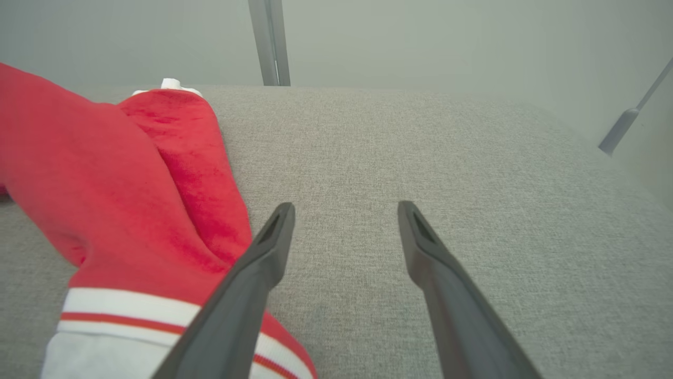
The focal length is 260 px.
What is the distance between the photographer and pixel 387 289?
0.512 feet

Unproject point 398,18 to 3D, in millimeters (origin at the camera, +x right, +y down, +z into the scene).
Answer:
(140, -377, 569)

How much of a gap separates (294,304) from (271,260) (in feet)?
0.259

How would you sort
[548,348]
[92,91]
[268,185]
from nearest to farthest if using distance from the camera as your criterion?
1. [548,348]
2. [268,185]
3. [92,91]

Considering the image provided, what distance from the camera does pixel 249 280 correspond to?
7.4cm

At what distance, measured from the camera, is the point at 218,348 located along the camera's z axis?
57 mm

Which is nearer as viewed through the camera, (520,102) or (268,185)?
(268,185)

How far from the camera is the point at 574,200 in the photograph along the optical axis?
21.7cm

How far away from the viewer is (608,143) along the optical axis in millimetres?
766

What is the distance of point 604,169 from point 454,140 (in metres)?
0.158

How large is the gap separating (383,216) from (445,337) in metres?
0.130

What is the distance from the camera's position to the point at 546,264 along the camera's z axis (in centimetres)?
17.1

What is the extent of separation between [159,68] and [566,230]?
2.733 ft

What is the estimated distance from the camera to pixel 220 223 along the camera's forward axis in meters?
0.179

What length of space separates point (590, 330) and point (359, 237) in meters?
0.145

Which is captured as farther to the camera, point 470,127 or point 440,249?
point 470,127

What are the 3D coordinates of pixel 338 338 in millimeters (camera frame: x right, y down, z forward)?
(2, 80, 138)

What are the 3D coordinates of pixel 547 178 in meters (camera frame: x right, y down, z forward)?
(0.197, -0.009, 0.236)

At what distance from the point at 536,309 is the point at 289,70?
2.186 ft

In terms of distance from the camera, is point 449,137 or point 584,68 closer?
point 449,137

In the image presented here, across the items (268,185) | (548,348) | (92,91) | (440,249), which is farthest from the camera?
(92,91)

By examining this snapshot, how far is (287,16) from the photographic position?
572 mm

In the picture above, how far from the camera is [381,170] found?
233mm
